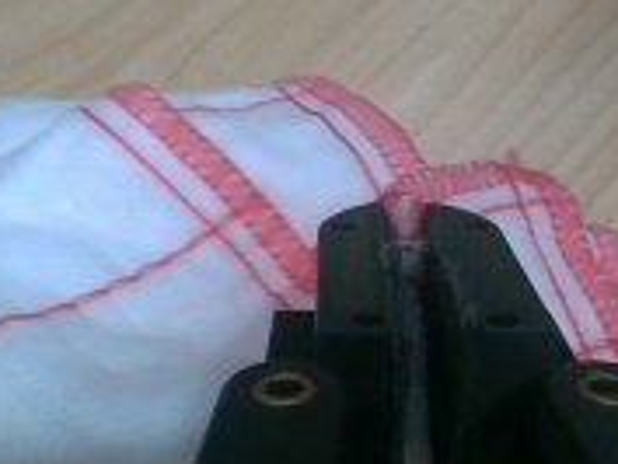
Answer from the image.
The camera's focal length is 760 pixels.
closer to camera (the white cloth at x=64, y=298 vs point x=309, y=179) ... the white cloth at x=64, y=298
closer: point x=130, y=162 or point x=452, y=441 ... point x=452, y=441
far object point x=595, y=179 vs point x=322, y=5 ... point x=322, y=5
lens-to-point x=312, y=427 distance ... 6.8 centimetres
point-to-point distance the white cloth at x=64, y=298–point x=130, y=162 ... 2.9 centimetres
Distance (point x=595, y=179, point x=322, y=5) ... 8.9 centimetres
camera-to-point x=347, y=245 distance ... 10.0 centimetres
